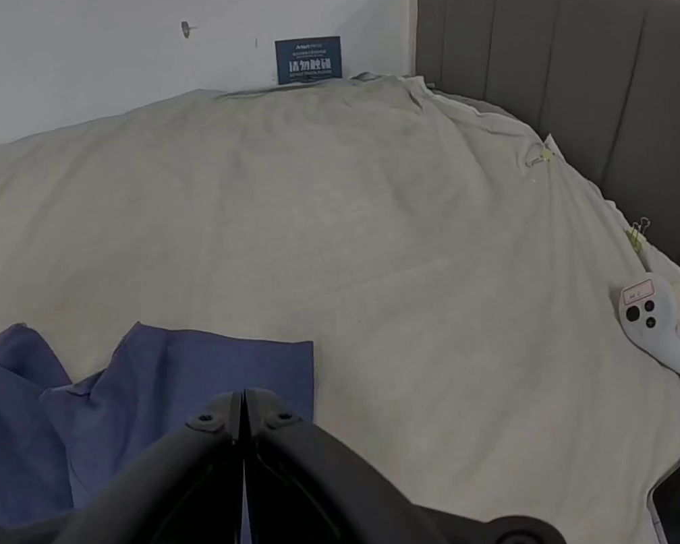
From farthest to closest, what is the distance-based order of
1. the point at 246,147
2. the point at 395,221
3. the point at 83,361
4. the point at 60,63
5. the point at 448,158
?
the point at 60,63 → the point at 246,147 → the point at 448,158 → the point at 395,221 → the point at 83,361

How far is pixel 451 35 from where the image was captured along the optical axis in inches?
27.76

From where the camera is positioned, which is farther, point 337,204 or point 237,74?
point 237,74

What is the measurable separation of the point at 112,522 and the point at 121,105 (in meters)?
1.04

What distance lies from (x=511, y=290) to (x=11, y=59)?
1154 millimetres

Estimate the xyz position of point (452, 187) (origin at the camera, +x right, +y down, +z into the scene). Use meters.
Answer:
(0.147, -0.103, 0.473)

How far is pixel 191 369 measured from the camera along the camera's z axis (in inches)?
10.76

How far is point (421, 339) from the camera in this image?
0.31 m

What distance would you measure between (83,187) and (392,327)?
485 millimetres

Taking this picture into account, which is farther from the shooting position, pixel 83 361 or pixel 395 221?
pixel 395 221

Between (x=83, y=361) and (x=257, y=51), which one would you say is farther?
(x=257, y=51)

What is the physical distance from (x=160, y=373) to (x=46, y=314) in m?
0.16

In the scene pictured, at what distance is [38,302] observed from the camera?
12.08 inches

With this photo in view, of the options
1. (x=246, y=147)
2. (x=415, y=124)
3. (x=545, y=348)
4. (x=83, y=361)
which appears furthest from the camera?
(x=415, y=124)

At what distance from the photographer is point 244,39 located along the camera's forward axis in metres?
0.82

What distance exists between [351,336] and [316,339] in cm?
2.9

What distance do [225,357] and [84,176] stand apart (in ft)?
1.44

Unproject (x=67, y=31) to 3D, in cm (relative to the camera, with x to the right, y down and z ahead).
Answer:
(-64.1, -58.9, 63.6)

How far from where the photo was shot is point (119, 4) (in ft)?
2.13

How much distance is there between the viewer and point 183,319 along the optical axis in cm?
31.5

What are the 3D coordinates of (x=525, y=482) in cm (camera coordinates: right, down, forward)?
(13.6, 14.7, 22.9)

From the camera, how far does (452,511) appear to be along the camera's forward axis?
21.8 cm

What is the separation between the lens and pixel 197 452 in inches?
2.91
